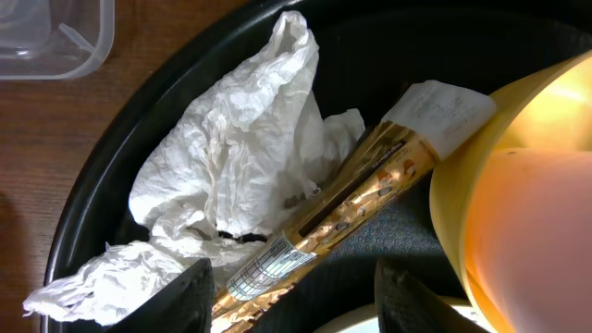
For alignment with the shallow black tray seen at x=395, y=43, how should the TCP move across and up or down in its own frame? 43 millimetres right / 64 millimetres up.
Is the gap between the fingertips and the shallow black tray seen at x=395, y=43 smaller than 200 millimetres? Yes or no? Yes.
